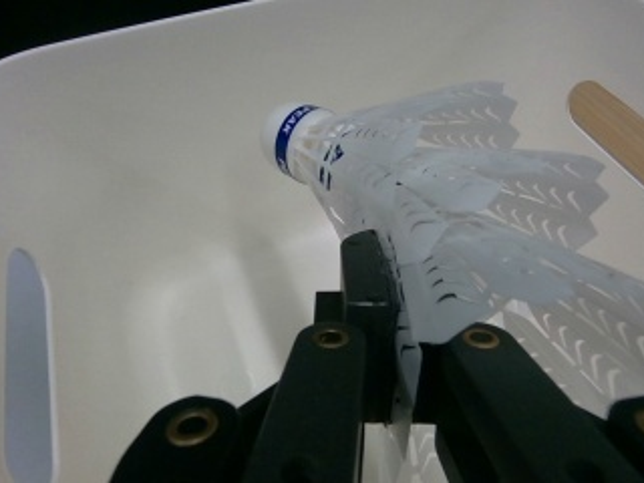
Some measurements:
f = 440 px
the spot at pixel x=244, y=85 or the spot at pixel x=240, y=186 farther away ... The spot at pixel x=240, y=186.
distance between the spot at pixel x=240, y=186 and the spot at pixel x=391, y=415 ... 0.181 m.
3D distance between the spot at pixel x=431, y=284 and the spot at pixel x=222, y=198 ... 0.178 m.
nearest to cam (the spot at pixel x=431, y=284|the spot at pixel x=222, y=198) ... The spot at pixel x=431, y=284.
